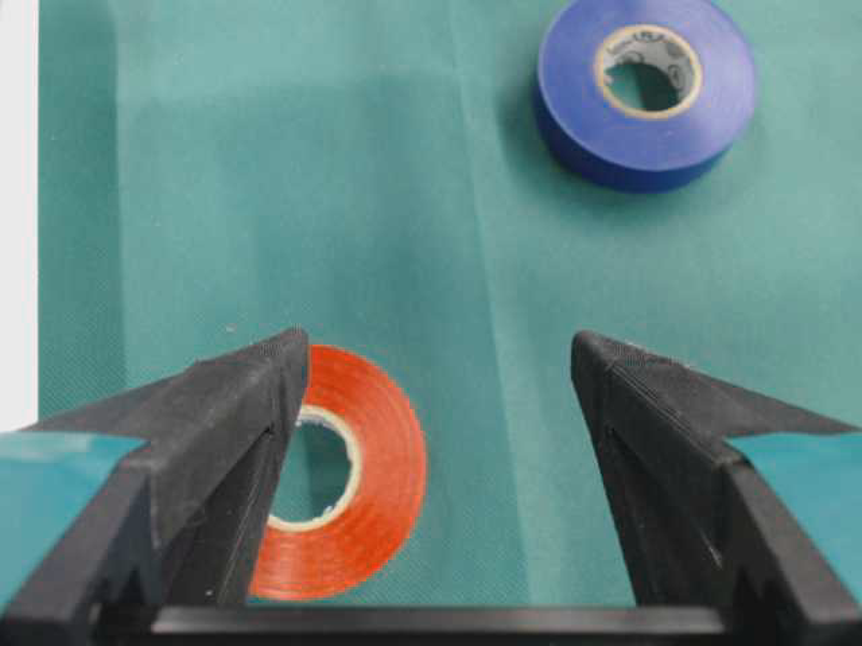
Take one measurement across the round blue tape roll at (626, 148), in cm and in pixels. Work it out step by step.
Actual size ≈ 7.6 cm
Opposite edges: (538, 96), (756, 96)
Size in pixels = 756 − 538 = 218 px
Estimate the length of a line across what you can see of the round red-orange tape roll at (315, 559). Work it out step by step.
Actual size ≈ 6.7 cm
Opposite edges: (323, 597), (381, 370)
Size in pixels = √((381 − 323)² + (597 − 370)²) = 234 px
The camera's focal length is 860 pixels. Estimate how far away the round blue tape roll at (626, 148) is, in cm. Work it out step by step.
Depth = focal length × actual size / size in pixels = 860 × 7.6 / 218 = 30.0 cm
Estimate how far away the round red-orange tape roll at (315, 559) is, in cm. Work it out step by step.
Depth = focal length × actual size / size in pixels = 860 × 6.7 / 234 = 24.6 cm
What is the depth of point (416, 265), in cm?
29.0
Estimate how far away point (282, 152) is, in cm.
30.3
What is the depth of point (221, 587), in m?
0.125
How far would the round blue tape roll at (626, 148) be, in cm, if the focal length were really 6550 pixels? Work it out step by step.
Depth = focal length × actual size / size in pixels = 6550 × 7.6 / 218 = 228.3 cm
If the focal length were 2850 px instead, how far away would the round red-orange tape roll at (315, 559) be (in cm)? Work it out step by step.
Depth = focal length × actual size / size in pixels = 2850 × 6.7 / 234 = 81.6 cm
